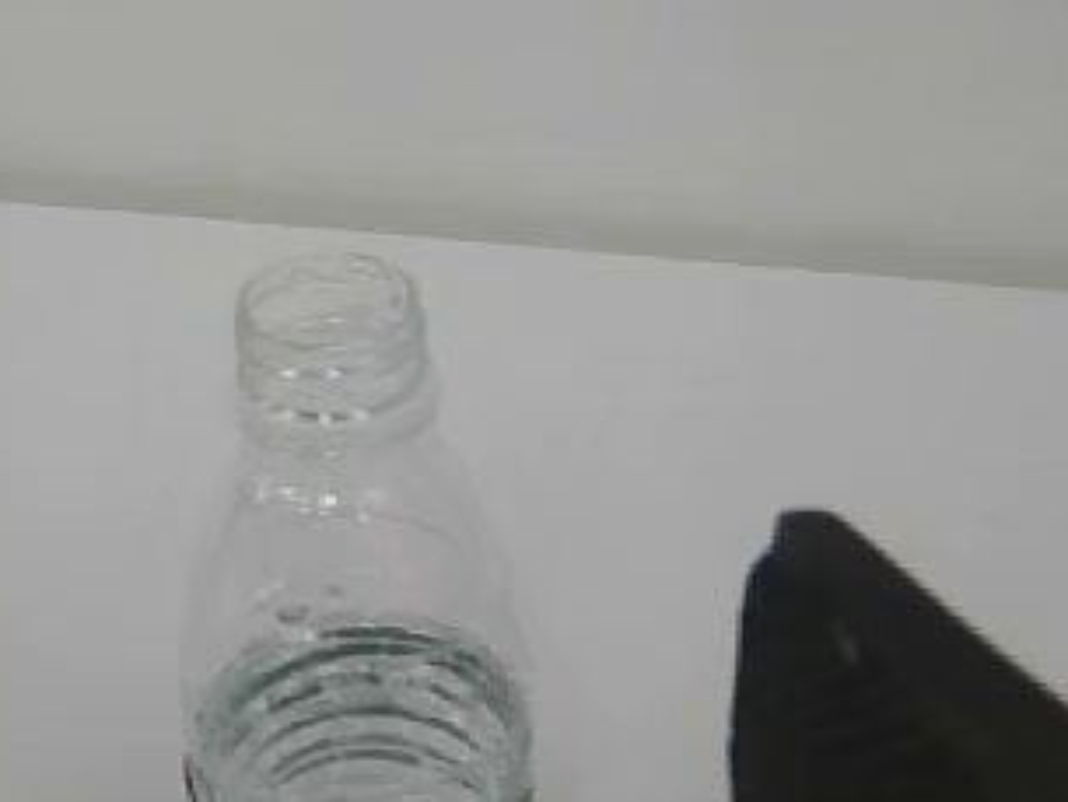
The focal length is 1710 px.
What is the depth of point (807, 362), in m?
0.52
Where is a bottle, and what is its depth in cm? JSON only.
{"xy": [358, 719], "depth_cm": 27.7}
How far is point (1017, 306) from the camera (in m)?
0.54
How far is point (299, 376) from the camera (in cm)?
25.5
